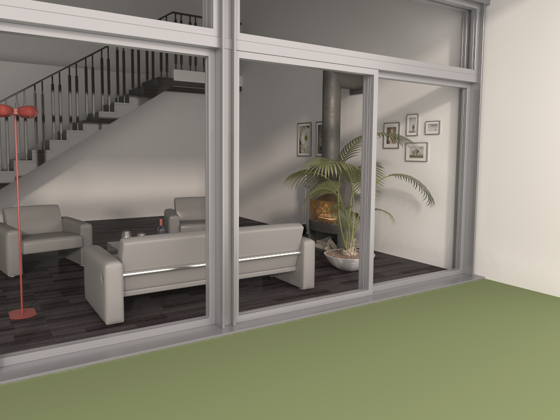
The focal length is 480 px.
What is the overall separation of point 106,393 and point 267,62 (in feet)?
8.80

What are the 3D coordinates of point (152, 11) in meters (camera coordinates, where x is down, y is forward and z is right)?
(-4.11, 11.10, -2.93)

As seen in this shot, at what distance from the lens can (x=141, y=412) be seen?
2662 millimetres

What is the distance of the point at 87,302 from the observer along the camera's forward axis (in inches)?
180

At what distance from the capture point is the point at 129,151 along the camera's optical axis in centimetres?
1008

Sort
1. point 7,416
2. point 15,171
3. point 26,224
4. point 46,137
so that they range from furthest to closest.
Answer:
point 46,137, point 15,171, point 26,224, point 7,416

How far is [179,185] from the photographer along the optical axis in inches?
422

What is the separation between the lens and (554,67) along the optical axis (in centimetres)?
481

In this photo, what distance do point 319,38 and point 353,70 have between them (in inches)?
148

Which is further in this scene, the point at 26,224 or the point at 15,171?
the point at 15,171

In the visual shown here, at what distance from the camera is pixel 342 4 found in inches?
294

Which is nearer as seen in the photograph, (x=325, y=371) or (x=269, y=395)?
(x=269, y=395)

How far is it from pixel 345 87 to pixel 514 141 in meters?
2.58

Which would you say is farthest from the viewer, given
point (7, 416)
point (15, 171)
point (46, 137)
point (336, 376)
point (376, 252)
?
point (46, 137)

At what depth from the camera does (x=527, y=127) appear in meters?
5.07

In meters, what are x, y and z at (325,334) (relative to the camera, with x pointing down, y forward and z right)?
(1.13, 3.81, 0.36)

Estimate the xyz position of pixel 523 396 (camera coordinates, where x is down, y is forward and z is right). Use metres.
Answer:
(1.22, 2.87, 1.44)

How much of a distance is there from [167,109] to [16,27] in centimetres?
747

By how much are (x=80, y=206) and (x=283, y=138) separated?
4.28 meters

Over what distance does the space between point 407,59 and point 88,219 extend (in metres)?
7.34

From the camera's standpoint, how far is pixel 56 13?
3090 mm

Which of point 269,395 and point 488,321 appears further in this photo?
point 488,321

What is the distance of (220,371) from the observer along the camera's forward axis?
3166mm
